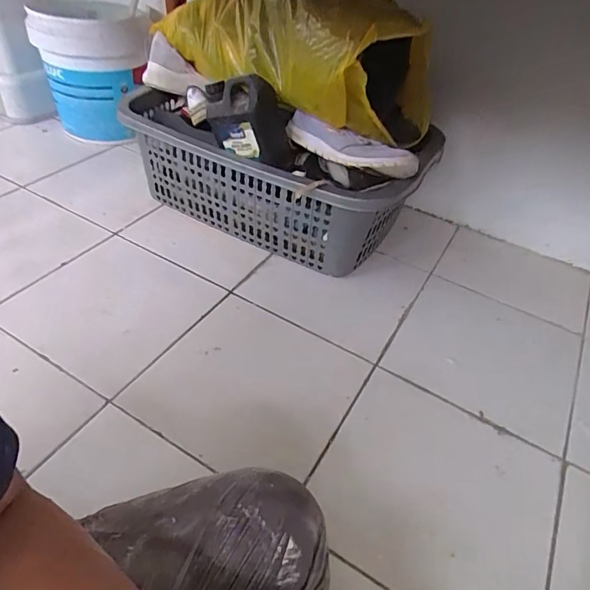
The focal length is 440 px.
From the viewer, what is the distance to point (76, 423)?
590mm

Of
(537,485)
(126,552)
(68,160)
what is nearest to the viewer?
(126,552)

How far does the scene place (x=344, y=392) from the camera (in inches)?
27.35

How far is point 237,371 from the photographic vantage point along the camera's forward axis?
69.9 cm

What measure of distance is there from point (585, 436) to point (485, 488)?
0.653ft

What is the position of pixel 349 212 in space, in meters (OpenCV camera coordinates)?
(0.088, -0.136, 0.734)

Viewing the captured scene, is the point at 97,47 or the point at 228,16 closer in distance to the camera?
the point at 228,16

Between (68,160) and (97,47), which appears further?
(68,160)

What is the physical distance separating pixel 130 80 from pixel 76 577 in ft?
3.470

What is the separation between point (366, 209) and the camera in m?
0.725

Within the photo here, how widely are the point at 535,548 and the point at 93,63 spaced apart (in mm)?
1250

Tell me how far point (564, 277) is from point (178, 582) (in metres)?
0.915

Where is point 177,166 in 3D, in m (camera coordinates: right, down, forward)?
(-0.235, -0.254, 0.874)

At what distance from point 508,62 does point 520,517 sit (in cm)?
65.7

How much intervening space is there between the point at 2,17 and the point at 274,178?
2.762 feet

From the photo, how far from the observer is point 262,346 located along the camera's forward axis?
74.1cm

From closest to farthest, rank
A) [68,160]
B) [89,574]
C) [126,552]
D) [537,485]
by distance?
[89,574]
[126,552]
[537,485]
[68,160]

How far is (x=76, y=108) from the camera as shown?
1.113 metres

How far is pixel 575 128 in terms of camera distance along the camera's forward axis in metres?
0.836

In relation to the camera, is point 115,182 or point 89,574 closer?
point 89,574

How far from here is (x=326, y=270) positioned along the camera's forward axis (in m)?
0.866

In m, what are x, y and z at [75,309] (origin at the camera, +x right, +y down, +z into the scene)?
(-0.388, 0.026, 0.759)

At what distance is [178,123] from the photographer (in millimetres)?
874
